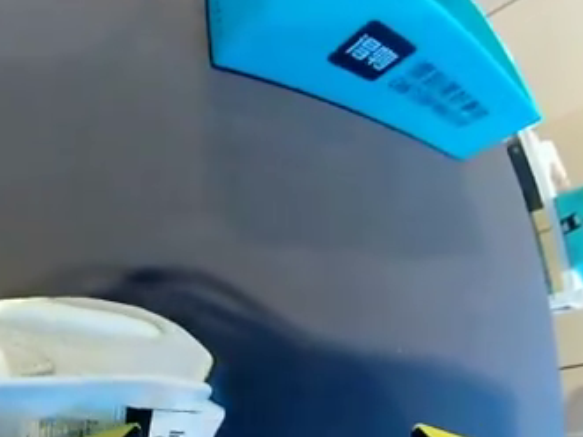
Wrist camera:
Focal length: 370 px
Please report the distance between the lens and pixel [488, 99]. In meters, please.
0.342
Could you tell me how far apart pixel [488, 99] and pixel [189, 224] really are? In meters, please.
0.327
Work out how far pixel [73, 73] is from pixel [293, 219]. In meters, please.
0.180
Of pixel [531, 272] and pixel [95, 96], which is a longer way from the camera?
pixel [531, 272]
I want to know how far pixel [293, 219] is from the camera. In meters, please.
0.255
What's the depth to pixel [189, 224]? In meters, please.
0.207
In this picture, how far from the camera is pixel [73, 73]? In meters, please.
0.197
If you measured straight from pixel [287, 406] to pixel [531, 272] with a ruler, what would you get? In meters, please.
0.546
